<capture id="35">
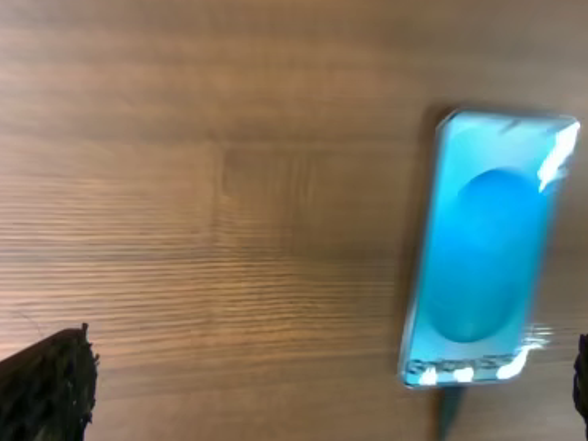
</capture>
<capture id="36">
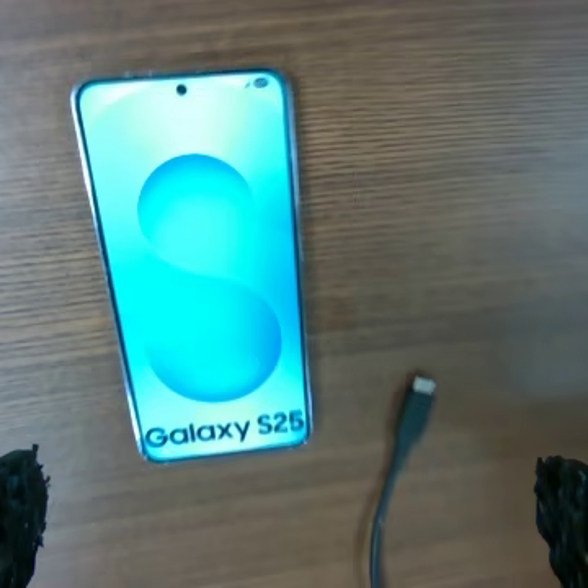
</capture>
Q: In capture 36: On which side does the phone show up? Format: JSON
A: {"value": "left"}
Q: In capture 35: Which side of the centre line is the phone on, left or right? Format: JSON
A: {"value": "right"}
